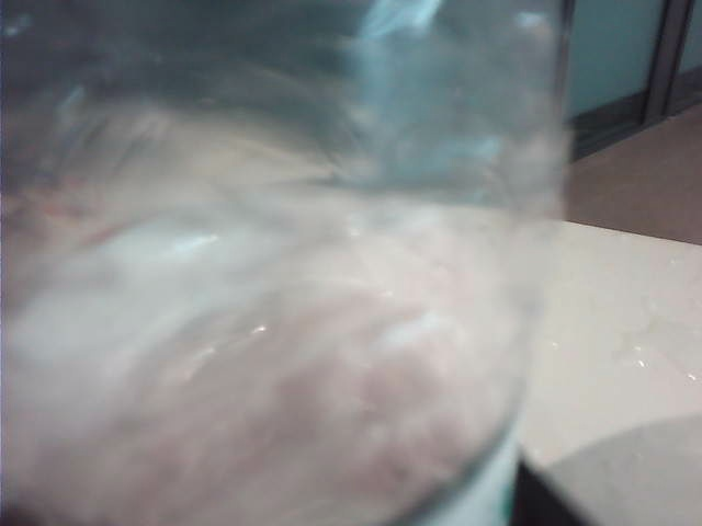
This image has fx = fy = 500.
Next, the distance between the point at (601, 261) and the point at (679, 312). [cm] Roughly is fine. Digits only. 6
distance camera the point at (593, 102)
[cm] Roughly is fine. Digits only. 259
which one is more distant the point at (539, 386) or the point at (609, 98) point at (609, 98)
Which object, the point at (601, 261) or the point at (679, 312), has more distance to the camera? point at (601, 261)
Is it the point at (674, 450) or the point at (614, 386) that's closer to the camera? point at (674, 450)
